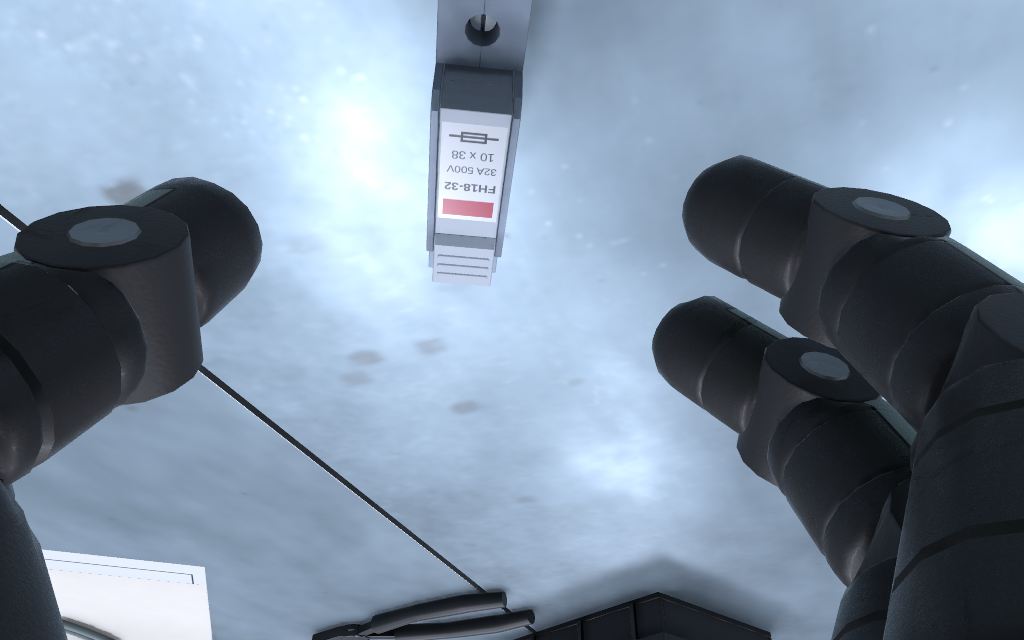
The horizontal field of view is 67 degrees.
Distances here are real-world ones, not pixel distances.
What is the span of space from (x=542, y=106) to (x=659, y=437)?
0.637ft

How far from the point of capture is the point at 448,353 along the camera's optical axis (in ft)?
1.027

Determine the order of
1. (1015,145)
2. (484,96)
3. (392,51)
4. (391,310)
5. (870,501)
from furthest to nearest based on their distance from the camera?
1. (391,310)
2. (1015,145)
3. (392,51)
4. (484,96)
5. (870,501)

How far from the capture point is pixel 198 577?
0.515 meters

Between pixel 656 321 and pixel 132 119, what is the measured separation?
18.9 centimetres

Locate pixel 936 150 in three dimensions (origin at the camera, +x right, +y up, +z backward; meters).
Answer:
(0.126, 0.050, -0.229)

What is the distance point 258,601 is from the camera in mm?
552

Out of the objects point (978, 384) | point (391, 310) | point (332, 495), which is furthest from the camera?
point (332, 495)

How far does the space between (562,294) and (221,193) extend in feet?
0.523

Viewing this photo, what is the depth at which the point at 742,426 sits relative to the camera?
146 millimetres

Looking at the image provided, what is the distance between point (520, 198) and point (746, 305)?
9.9 cm

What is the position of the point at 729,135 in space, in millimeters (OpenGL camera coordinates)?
(64, 54, -226)

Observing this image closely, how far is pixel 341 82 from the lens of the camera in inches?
8.42

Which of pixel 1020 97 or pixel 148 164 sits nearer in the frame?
pixel 1020 97

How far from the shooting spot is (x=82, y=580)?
0.522 metres

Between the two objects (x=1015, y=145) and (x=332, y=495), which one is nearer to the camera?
(x=1015, y=145)

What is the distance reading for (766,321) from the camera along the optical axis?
0.964 feet

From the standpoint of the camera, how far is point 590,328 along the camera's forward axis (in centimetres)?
29.9

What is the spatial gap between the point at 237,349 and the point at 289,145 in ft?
0.371

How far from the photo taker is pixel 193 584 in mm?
525

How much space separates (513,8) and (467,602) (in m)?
0.455

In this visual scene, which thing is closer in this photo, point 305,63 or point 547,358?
point 305,63

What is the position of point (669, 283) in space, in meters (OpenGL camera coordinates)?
(0.057, 0.013, -0.278)
